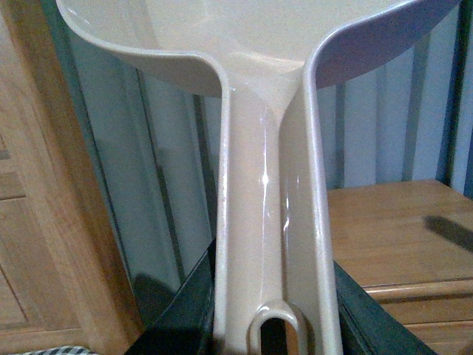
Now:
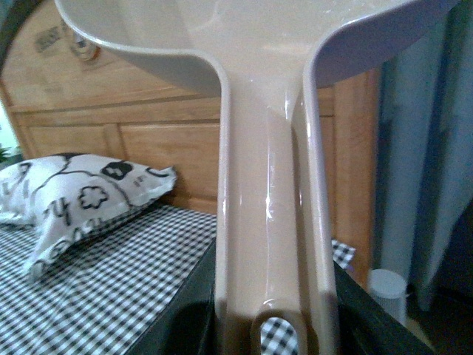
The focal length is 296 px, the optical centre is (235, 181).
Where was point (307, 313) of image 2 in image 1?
on the gripper
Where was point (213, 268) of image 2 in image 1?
on the gripper
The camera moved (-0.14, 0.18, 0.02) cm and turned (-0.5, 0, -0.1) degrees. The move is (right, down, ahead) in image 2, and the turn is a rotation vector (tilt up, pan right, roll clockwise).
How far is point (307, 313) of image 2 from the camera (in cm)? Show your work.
In image 1: it moves with the camera, so can't triangulate
Depth ~ 7.3 cm
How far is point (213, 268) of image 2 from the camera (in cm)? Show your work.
In image 1: it moves with the camera, so can't triangulate
Depth ~ 8.0 cm
